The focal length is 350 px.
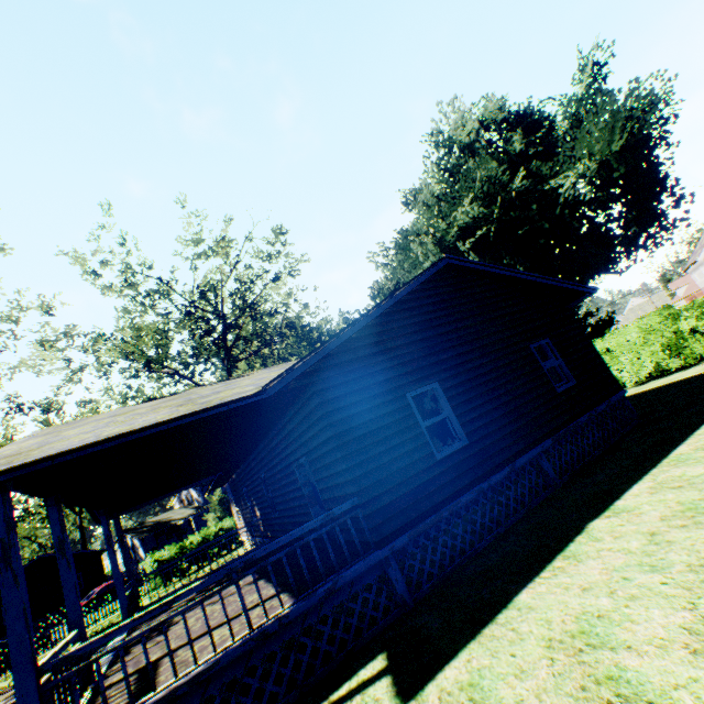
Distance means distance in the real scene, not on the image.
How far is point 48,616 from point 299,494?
140 ft

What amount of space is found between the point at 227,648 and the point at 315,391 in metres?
4.26

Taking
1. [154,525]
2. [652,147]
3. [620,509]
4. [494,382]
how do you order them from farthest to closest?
[154,525] > [652,147] > [494,382] > [620,509]

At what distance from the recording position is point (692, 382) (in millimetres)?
13391

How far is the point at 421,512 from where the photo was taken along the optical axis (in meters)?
7.11

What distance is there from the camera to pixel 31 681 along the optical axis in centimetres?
425

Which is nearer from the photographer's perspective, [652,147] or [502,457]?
[502,457]

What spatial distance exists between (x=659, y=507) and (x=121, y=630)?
8370 mm

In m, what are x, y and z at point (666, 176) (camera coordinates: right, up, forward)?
(23.63, 13.20, 26.48)

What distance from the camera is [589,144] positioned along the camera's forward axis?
25.7m

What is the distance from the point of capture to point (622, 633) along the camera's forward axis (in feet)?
12.3

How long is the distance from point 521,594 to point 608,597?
3.99 ft

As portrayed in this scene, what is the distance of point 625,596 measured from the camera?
4.23 metres

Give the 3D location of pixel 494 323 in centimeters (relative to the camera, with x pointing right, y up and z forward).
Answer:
(425, 84, 1049)

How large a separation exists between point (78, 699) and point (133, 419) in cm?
381

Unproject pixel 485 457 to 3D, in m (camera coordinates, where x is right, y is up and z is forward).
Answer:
(3.15, -2.48, 8.30)

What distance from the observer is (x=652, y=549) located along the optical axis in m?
4.86

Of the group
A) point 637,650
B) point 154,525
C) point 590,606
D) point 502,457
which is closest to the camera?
point 637,650

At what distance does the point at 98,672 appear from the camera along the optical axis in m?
4.54

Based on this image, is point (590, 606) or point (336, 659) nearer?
point (590, 606)

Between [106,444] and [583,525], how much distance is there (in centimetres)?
809

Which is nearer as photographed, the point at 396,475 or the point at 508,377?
the point at 396,475

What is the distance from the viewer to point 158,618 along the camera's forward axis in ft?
32.2
